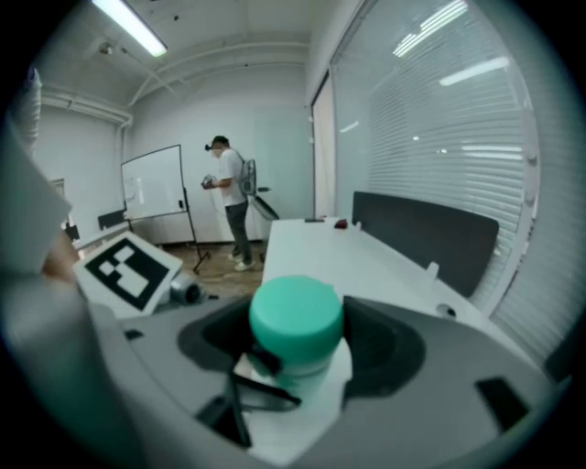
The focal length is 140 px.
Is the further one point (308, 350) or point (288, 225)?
point (288, 225)

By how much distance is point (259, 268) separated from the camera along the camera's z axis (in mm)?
1903

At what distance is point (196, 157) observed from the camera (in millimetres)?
2022

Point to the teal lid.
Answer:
(297, 317)

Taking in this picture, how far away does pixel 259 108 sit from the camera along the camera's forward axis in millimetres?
1824

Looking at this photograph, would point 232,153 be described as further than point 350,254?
Yes

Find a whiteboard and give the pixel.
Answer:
(153, 194)

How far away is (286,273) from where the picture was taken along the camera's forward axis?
1.570 ft

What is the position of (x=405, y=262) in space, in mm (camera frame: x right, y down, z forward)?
(471, 138, 486)

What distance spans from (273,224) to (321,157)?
160.5 cm

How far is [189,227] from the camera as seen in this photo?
2.371 metres

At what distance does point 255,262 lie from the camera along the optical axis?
2.037 m

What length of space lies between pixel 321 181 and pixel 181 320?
93.33 inches

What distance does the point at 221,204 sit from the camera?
2.344 m

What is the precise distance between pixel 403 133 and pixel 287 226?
35.09 inches

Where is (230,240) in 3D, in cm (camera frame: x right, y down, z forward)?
(-127.1, 20.9, 258.6)

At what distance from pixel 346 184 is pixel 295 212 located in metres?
1.386

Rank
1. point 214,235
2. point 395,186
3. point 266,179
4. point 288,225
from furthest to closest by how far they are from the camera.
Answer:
point 214,235
point 266,179
point 288,225
point 395,186

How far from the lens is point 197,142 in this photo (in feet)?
6.366

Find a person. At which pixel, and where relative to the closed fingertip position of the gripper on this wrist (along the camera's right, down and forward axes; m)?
(232, 196), offset (-0.698, -0.432, 1.355)
